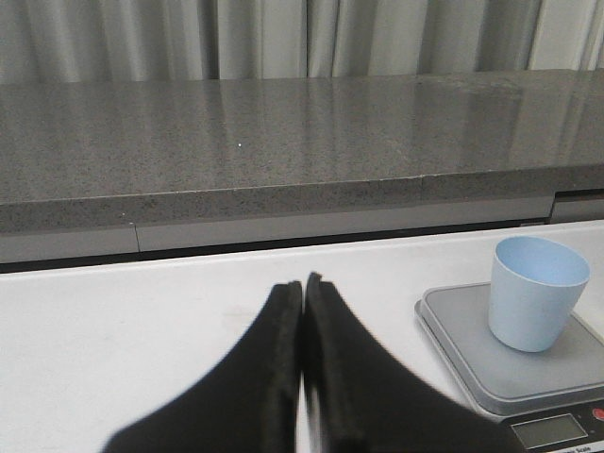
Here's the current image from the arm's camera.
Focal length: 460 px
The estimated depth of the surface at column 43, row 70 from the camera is 1063 millimeters.
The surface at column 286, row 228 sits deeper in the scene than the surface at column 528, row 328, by 228 millimeters.
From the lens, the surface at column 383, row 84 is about 1075 millimeters away.
